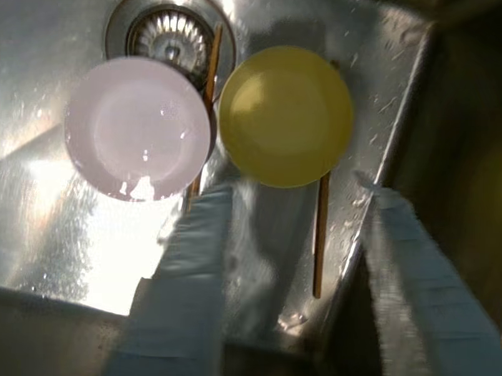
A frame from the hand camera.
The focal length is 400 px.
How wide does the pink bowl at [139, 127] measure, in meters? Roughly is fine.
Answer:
0.12 meters
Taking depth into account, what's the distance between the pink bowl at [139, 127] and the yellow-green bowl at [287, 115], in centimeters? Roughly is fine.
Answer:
13 centimeters
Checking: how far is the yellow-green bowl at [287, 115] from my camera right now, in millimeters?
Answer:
358 millimeters
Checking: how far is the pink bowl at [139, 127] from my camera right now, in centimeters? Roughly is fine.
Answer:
35 centimeters
